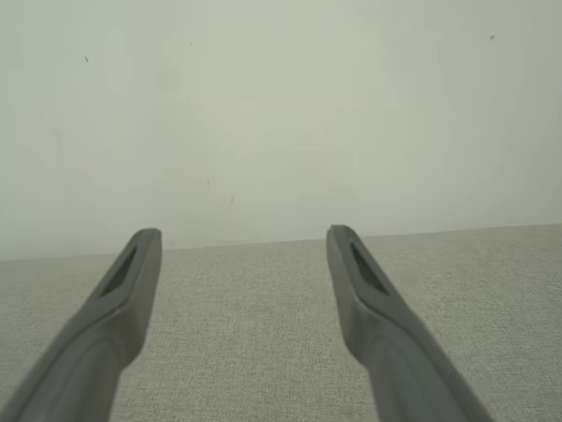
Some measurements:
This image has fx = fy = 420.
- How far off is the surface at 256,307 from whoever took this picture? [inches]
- 14.5 inches
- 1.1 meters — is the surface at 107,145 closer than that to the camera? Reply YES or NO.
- YES
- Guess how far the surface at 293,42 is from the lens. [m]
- 0.583 meters
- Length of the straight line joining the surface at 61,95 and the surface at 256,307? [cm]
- 49.4 centimeters
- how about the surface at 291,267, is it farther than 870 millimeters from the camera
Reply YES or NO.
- NO
